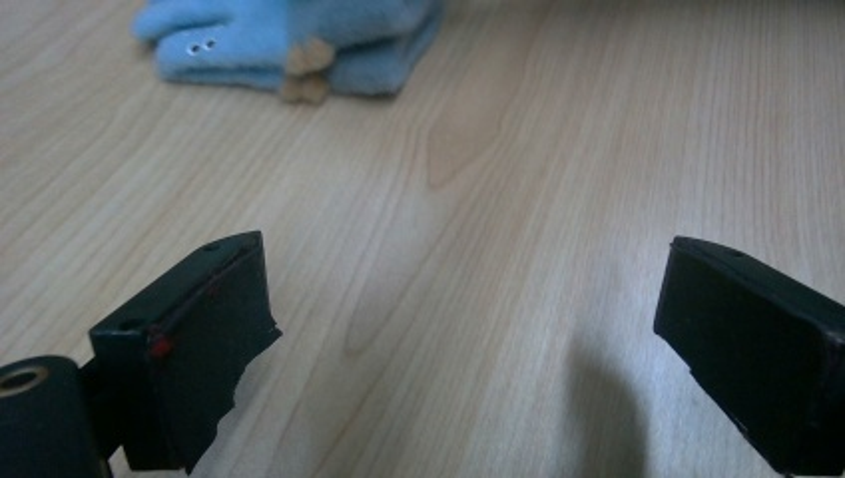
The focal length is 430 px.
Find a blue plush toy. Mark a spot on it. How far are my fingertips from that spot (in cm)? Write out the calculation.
Where the fingertips would meet: pixel (459, 268), depth ~ 11.4 cm
Blue plush toy: pixel (297, 46), depth ~ 15.2 cm
Forward = object depth - fingertip depth = 15.2 - 11.4 = 3.8 cm
Right of the fingertips ~ -5.4 cm
Down from the fingertips ~ -7.6 cm
Total distance = sqrt(forward**2 + right**2 + down**2) = sqrt(3.8**2 + (-5.4)**2 + (-7.6)**2) = 10.1 cm
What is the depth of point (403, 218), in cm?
13.5
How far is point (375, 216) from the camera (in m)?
0.136
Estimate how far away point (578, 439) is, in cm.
10.0
